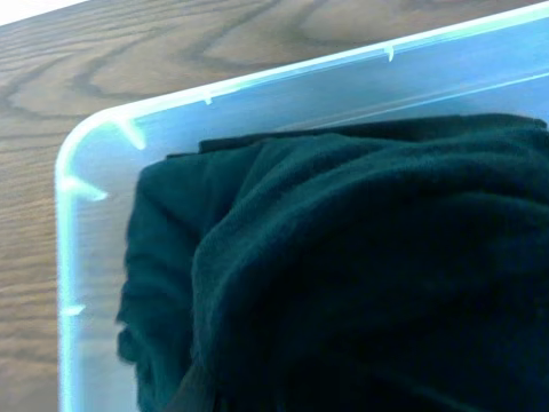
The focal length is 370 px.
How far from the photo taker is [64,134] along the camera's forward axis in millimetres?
320

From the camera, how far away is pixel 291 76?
6.32 inches

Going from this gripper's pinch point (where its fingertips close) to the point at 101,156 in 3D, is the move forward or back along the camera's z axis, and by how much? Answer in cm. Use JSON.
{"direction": "forward", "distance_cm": 6.7}

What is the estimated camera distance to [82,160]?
0.157 meters

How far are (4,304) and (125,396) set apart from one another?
7.73 inches

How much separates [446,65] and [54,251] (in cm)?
30.0

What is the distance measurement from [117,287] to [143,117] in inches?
3.10

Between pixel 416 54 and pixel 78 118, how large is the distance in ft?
0.946

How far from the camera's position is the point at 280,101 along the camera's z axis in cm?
17.1

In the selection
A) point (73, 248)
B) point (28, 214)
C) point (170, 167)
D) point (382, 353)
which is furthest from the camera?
point (28, 214)

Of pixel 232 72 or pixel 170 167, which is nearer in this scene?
pixel 170 167

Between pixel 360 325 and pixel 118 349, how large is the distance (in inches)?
4.40

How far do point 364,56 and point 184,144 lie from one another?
9.1 centimetres

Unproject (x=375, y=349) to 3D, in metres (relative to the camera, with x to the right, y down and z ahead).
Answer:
(0.027, 0.039, 0.104)

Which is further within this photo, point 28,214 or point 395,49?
point 28,214

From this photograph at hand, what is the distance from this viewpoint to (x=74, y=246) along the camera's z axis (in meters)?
0.146

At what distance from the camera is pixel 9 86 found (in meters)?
0.341

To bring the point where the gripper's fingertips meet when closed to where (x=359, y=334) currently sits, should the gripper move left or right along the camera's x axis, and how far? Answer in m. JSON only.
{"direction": "right", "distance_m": 0.032}

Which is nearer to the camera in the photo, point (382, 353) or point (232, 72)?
point (382, 353)

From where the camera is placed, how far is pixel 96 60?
0.340 meters

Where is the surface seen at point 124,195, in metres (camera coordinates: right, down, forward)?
(-0.074, -0.005, 0.176)

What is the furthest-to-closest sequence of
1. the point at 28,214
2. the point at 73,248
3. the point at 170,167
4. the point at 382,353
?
the point at 28,214
the point at 170,167
the point at 73,248
the point at 382,353

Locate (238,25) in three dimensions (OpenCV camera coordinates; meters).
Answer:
(-0.033, -0.163, 0.334)

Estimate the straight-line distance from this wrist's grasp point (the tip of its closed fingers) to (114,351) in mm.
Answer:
91

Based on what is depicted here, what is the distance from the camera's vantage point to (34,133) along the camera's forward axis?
323mm

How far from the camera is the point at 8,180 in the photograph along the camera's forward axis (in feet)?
1.024

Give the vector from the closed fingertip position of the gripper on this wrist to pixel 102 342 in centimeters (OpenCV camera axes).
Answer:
(-6.4, 2.4, 5.6)
